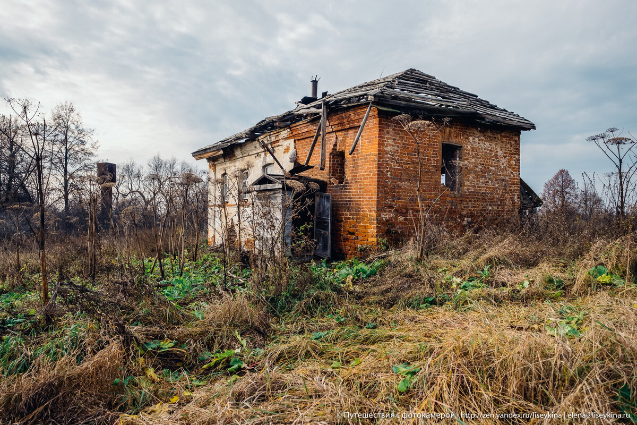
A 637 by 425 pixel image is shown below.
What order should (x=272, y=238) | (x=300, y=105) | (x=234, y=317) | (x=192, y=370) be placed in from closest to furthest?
(x=192, y=370) < (x=234, y=317) < (x=272, y=238) < (x=300, y=105)

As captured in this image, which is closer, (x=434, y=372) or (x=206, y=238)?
(x=434, y=372)

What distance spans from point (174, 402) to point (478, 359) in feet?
7.84

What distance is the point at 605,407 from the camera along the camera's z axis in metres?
1.93

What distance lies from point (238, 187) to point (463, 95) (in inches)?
314

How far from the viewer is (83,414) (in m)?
2.47

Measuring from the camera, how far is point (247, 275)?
6.23m

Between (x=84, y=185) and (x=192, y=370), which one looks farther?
(x=84, y=185)

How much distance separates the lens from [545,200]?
35.9 ft

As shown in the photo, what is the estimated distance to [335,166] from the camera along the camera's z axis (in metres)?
8.80

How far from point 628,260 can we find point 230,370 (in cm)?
534

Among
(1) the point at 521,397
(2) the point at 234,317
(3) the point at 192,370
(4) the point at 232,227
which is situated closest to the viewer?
(1) the point at 521,397

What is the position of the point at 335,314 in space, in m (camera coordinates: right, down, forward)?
(0.23, 1.34, 4.39)

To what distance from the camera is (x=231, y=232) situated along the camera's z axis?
7.78 metres

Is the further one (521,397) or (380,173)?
(380,173)

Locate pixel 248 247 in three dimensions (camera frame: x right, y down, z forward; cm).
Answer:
(-153, 76, 730)

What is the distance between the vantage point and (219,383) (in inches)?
112

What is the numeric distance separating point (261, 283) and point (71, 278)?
16.0ft

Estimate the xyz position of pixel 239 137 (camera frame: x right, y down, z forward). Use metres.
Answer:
(-3.08, -2.89, 12.87)

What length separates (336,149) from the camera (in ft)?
28.9

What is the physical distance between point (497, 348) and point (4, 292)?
8.83 metres

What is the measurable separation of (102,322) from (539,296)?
5.30m

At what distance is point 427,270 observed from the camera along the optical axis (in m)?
5.62
